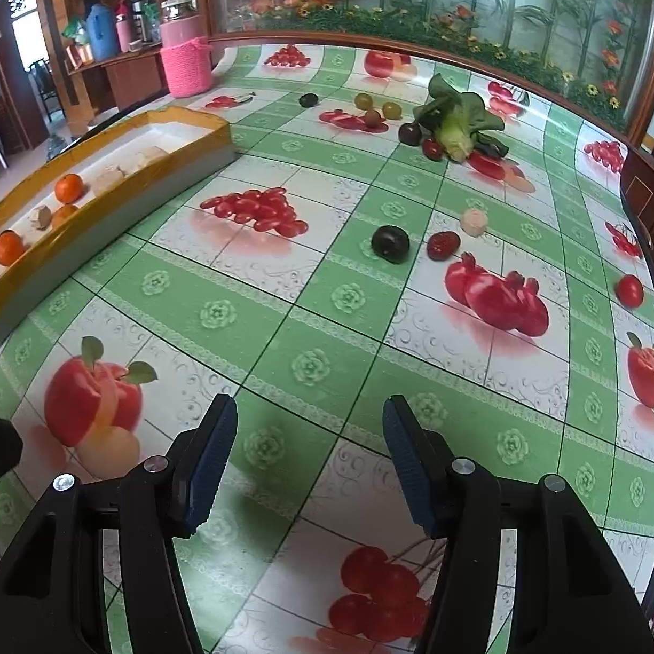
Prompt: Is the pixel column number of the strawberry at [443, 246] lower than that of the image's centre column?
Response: no

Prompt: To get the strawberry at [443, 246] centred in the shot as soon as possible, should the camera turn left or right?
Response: right

